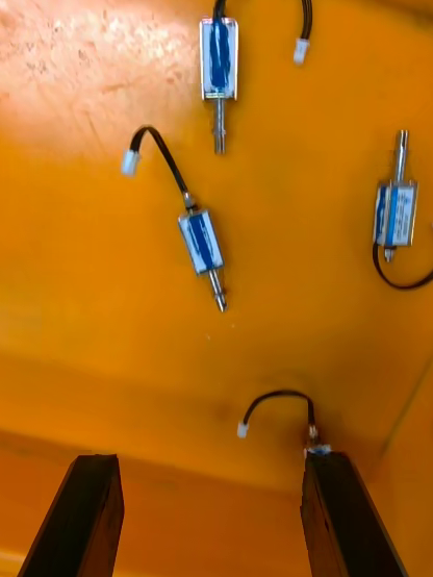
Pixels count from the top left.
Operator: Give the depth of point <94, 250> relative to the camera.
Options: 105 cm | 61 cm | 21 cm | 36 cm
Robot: 21 cm
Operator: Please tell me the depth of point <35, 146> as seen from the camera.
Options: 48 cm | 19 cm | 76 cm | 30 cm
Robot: 19 cm
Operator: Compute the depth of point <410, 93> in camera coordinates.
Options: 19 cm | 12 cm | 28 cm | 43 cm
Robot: 19 cm
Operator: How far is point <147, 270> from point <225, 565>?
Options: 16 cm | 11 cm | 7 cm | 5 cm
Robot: 16 cm
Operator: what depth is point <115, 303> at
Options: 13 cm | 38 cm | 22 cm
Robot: 22 cm
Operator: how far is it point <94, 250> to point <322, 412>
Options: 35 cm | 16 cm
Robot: 16 cm
